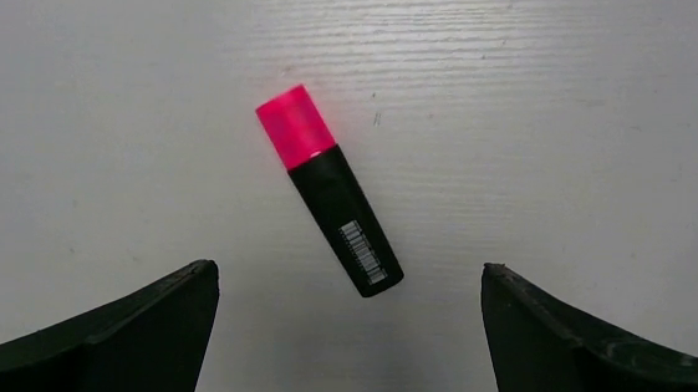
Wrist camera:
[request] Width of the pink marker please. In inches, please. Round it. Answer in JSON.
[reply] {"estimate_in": 1}
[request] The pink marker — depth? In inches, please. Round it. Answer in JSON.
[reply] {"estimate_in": 9}
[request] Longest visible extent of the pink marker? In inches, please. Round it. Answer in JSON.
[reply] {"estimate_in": 4}
